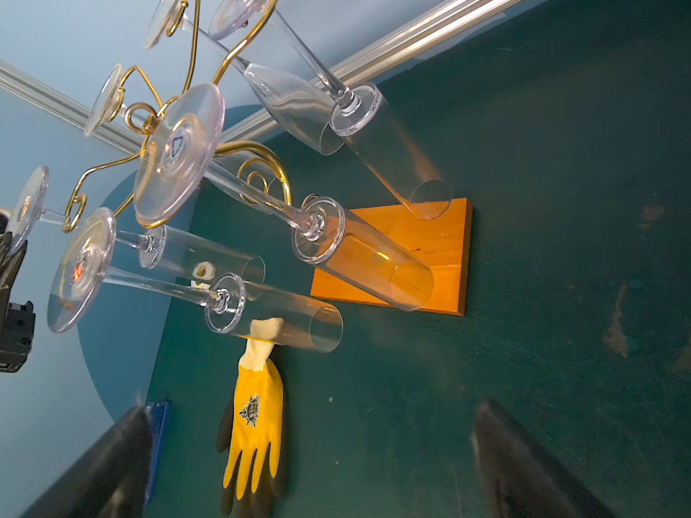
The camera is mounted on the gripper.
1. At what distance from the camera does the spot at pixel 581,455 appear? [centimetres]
Estimated at 33.4 cm.
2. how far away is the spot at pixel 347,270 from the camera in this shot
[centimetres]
Somewhere near 27.5 cm.
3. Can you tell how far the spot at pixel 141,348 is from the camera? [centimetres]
I'd estimate 82.4 cm.
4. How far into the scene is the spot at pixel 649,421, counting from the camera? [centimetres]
Approximately 31.6 cm.
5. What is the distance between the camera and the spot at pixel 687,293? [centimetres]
Maybe 32.2 cm.
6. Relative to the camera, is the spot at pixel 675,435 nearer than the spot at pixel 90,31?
yes
